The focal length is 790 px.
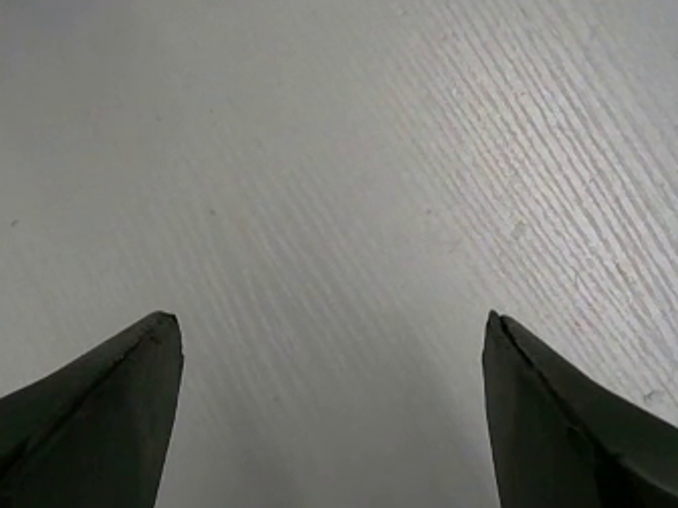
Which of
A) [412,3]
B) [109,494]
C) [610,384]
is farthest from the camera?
[412,3]

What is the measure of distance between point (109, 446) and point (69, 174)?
0.606 ft

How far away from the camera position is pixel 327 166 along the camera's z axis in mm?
260

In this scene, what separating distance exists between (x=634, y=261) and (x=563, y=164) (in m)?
0.037

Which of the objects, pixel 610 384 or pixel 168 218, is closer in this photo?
pixel 610 384

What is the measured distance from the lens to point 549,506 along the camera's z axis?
10.1 cm

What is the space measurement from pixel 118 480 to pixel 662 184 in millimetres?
191

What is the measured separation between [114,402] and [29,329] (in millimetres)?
178

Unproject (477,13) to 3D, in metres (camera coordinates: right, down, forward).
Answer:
(0.045, -0.079, 0.256)

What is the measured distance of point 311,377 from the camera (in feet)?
0.838

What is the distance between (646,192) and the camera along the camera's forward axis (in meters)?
0.242

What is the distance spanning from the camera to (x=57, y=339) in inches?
10.69

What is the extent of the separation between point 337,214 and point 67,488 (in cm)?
17.1

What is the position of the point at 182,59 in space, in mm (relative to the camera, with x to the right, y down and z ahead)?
(-53, -67, 272)

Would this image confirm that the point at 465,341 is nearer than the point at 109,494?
No

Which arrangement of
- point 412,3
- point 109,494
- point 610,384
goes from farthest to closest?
point 412,3
point 610,384
point 109,494

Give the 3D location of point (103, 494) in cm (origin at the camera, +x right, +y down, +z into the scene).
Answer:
(-3.2, 3.3, 10.9)

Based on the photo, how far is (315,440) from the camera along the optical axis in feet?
0.832

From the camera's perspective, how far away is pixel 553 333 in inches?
9.59

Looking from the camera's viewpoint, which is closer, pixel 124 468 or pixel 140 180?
pixel 124 468

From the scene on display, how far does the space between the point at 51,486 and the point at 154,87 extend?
0.665 feet

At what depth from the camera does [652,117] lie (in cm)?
24.4

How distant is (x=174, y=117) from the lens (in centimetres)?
27.1
